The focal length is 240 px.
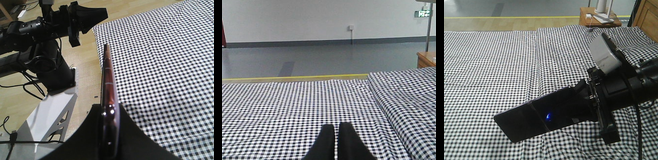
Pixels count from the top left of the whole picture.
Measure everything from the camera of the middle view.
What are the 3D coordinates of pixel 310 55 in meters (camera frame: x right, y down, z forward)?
(-0.303, -0.405, 3.971)

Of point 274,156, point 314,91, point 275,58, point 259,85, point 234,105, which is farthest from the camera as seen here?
point 275,58

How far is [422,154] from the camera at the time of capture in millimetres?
738

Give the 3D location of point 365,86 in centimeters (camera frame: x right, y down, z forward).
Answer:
(21.5, 3.6, 141.1)

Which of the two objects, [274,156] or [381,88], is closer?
[274,156]

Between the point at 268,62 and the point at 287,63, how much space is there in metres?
0.324

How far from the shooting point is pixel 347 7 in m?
4.365

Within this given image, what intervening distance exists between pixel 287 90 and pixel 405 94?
0.651 m

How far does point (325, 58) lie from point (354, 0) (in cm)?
133.9

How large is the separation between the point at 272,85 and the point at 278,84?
38 millimetres

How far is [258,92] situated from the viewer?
1.392 m

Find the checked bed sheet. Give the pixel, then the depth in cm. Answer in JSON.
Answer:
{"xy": [258, 114], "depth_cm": 114.1}

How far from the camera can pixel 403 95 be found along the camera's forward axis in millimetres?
1132

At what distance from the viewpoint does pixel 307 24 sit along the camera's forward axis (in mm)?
4460

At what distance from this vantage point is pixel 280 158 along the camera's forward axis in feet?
2.747

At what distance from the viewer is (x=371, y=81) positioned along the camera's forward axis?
1.378 meters

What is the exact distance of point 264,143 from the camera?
0.922 metres

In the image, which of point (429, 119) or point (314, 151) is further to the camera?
point (429, 119)
